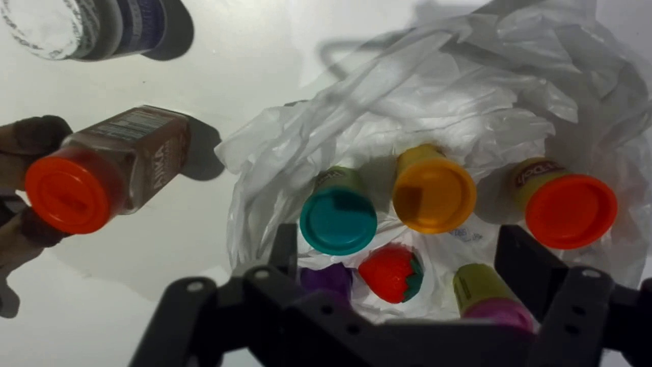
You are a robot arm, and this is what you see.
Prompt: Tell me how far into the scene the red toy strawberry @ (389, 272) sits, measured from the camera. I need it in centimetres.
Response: 27.7 centimetres

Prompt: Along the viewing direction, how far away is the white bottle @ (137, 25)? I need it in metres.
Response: 0.214 metres

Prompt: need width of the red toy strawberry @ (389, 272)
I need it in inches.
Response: 1.7 inches

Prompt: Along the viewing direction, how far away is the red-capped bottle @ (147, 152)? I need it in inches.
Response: 8.6 inches

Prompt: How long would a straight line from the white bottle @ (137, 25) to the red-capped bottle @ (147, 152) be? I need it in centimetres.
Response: 7.3 centimetres

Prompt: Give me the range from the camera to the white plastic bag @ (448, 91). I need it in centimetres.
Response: 24.3 centimetres

